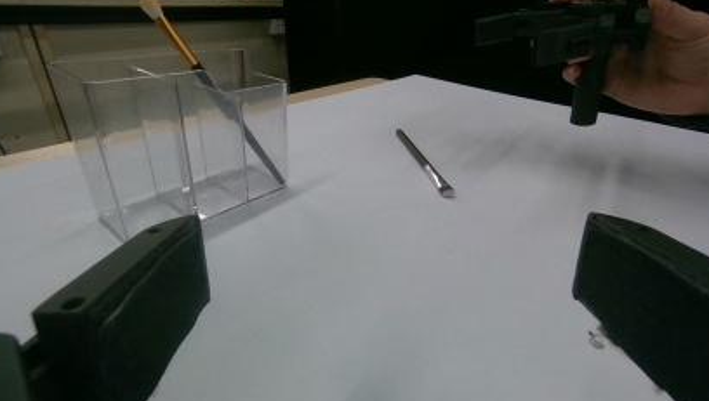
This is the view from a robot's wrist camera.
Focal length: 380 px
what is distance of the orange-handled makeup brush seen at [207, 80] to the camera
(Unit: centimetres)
22.4

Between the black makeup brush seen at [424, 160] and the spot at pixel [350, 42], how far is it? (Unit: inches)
55.6

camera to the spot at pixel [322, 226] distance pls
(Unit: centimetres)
26.7

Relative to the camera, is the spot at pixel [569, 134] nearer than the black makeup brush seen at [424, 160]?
no

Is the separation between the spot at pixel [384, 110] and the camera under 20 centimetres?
no

